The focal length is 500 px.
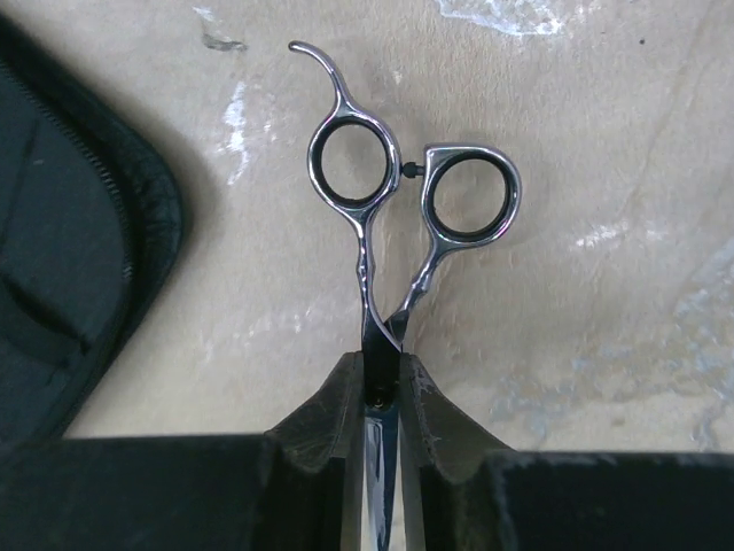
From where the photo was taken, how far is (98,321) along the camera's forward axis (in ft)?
0.549

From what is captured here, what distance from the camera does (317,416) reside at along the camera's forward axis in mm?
93

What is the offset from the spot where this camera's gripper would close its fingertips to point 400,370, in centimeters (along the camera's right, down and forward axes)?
(0.3, -0.4, -2.2)

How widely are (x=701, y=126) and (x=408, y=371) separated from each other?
0.337ft

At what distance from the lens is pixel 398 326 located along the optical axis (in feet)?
0.458

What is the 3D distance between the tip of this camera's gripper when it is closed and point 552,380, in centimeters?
5.9

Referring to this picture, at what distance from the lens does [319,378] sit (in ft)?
0.578

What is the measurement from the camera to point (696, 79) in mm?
126

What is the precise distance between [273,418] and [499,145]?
0.124 m

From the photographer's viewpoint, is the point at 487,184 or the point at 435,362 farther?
the point at 435,362

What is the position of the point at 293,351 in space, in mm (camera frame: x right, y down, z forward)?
(-25, 27, 174)

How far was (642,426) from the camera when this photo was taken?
0.535 ft

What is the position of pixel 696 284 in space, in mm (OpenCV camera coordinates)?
(99, 3, 144)

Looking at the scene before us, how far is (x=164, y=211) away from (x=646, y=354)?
155mm

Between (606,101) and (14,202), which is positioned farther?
(14,202)

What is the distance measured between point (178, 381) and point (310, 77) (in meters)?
0.118

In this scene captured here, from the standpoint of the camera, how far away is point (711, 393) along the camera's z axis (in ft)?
0.509

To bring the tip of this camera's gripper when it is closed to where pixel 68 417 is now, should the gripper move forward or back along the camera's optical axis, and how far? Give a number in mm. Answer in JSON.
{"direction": "forward", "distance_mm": 40}

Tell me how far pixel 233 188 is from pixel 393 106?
0.056 metres

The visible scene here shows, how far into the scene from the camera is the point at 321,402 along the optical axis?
10.1cm

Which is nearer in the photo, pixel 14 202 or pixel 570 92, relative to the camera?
pixel 570 92

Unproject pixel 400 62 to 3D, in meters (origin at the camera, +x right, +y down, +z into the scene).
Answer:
(0.009, -0.058, 0.137)

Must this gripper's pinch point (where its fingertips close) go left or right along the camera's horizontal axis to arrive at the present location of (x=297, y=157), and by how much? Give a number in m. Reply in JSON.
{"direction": "left", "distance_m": 0.026}

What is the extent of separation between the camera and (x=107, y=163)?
0.482 ft

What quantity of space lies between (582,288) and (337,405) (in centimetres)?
9.1
